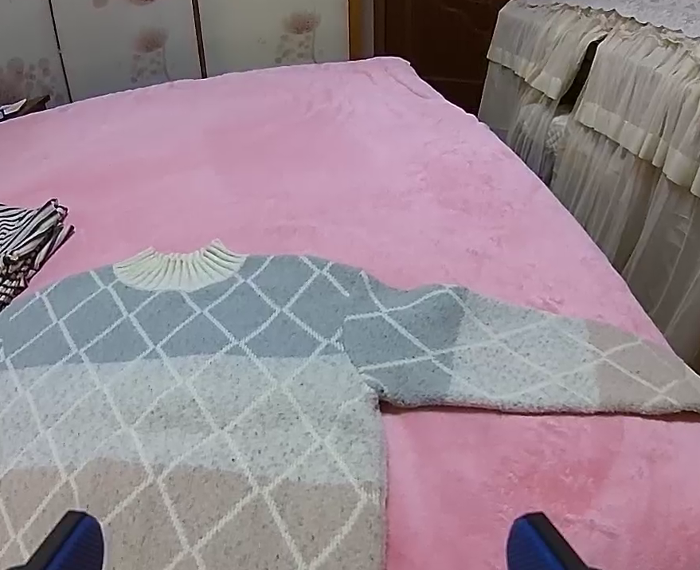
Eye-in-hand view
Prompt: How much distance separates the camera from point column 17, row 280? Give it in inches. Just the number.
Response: 22.8

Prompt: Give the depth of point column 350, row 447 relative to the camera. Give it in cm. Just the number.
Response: 37.9

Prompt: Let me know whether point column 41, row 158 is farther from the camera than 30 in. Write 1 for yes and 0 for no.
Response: 1

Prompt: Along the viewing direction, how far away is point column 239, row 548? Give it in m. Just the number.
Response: 0.304

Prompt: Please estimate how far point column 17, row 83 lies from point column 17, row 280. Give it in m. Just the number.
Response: 2.169

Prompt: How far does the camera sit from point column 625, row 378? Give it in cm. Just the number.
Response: 43.9

